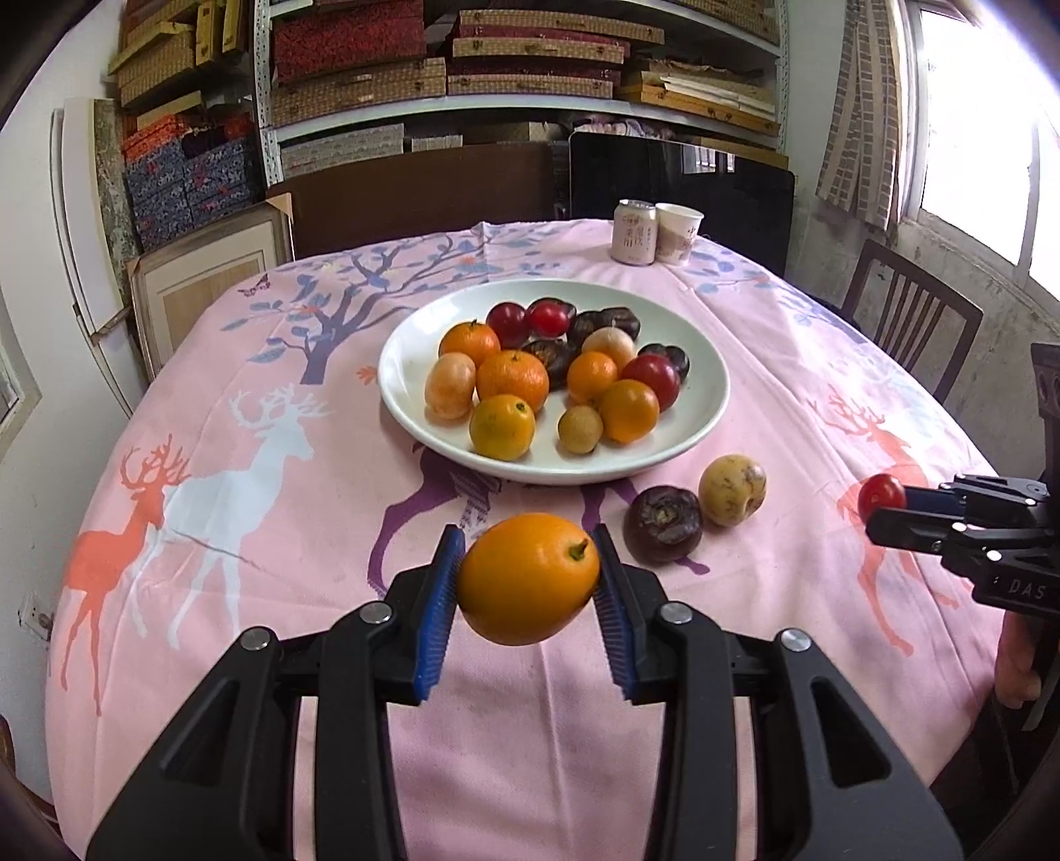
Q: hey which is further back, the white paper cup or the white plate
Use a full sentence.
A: Given the white paper cup and the white plate, the farther one from the lens is the white paper cup.
